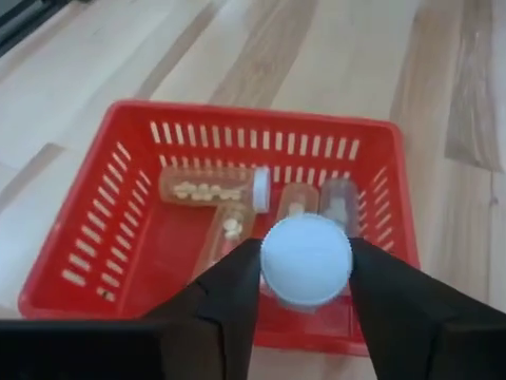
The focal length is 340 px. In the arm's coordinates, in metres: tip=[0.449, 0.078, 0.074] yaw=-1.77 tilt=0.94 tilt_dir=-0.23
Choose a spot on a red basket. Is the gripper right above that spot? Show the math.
Red basket: pixel (102, 228)
Going straight down, the gripper lands at: (305, 250)
Error right in the picture ≈ -0.094 m
Error up in the picture ≈ 0.035 m
Picture right, in the arm's axes = (cos(yaw), sin(yaw)) = (cos(-1.77), sin(-1.77)) = (-0.198, -0.980)
Picture up, in the arm's axes = (-sin(yaw), cos(yaw)) = (0.980, -0.198)
Move = error right × picture right + error up × picture up = -0.094 × (-0.198, -0.980) + 0.035 × (0.980, -0.198) = (0.053, 0.085) m
Goal = tip + move = (0.449, 0.078) + (0.053, 0.085) = (0.502, 0.163) m
Distance to move = √(0.053² + 0.085²) = 0.100 m
Lined up (within 0.02 m)? 0.100 ≥ 0.02, so no
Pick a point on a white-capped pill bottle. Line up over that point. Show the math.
White-capped pill bottle: pixel (305, 260)
Going straight down, the gripper lands at: (305, 250)
Error right in the picture ≈ -0.003 m
Error up in the picture ≈ -0.008 m
Picture right, in the arm's axes = (cos(yaw), sin(yaw)) = (cos(-1.77), sin(-1.77)) = (-0.198, -0.980)
Picture up, in the arm's axes = (-sin(yaw), cos(yaw)) = (0.980, -0.198)
Move = error right × picture right + error up × picture up = -0.003 × (-0.198, -0.980) + (-0.008) × (0.980, -0.198) = (-0.007, 0.005) m
Goal = tip + move = (0.449, 0.078) + (-0.007, 0.005) = (0.442, 0.083) m
Distance to move = √((-0.007)² + 0.005²) = 0.009 m
Lined up before moving (within 0.02 m)? 0.009 < 0.02, so yes
